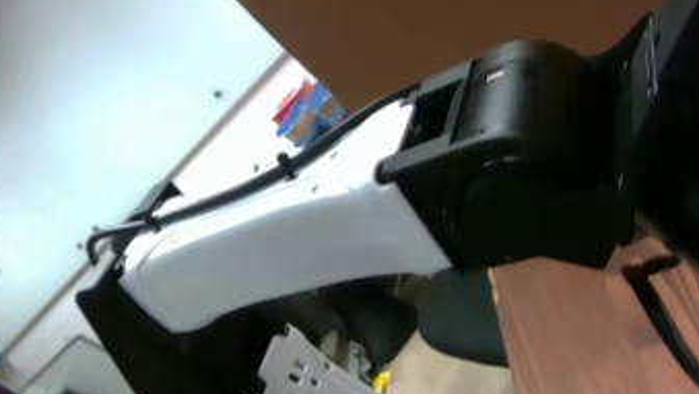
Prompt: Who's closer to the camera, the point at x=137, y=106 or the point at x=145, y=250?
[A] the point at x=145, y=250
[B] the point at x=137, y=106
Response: A

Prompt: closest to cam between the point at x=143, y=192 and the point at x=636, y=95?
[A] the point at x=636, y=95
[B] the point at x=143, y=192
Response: A

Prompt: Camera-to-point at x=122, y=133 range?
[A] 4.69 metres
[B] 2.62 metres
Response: B

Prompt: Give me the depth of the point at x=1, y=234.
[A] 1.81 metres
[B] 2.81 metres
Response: B

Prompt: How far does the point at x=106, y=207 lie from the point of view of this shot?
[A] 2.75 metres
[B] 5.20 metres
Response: A

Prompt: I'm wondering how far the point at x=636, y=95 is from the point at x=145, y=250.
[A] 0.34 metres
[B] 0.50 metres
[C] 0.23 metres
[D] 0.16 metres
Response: C

